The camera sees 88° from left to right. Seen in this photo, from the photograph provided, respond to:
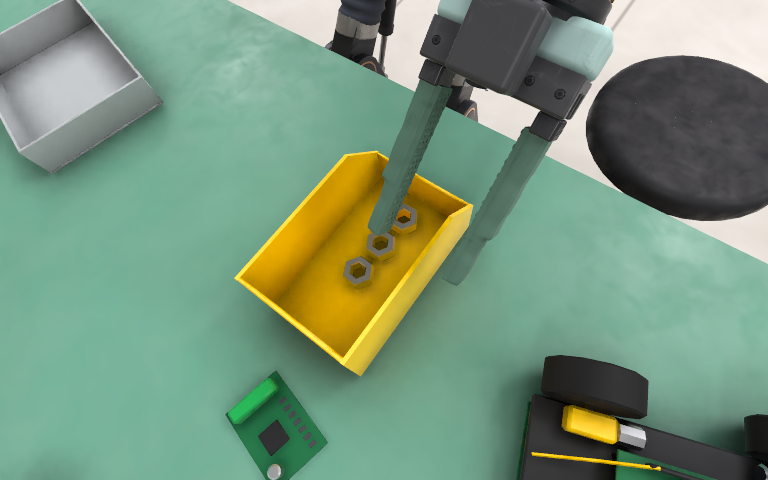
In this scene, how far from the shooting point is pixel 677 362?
0.30 m

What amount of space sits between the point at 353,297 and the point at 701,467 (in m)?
0.26

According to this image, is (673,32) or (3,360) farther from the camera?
(673,32)

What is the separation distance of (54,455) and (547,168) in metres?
0.48

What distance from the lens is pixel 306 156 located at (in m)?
0.41

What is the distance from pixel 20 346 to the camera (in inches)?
13.89

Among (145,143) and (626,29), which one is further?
(626,29)

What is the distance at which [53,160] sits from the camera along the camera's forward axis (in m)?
0.42

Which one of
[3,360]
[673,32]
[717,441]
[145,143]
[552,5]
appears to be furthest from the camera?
[673,32]

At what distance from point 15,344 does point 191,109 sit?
28.2 cm

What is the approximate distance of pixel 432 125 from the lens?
9.23 inches

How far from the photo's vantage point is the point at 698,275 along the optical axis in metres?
0.32

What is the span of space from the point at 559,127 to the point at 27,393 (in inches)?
17.75

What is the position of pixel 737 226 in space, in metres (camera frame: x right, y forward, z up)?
(1.030, 1.156, 0.039)

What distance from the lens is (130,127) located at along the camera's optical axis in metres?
0.45

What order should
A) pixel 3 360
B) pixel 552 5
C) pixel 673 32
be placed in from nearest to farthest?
pixel 552 5
pixel 3 360
pixel 673 32

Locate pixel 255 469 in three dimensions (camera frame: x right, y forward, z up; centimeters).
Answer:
(-9.6, 29.6, -17.1)

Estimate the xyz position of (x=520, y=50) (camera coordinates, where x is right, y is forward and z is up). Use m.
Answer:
(0.056, 0.164, 0.078)

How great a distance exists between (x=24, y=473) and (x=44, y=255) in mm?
192

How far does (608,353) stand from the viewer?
30.6 cm

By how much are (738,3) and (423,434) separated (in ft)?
6.79

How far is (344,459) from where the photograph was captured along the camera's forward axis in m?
0.29

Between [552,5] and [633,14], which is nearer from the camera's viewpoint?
[552,5]
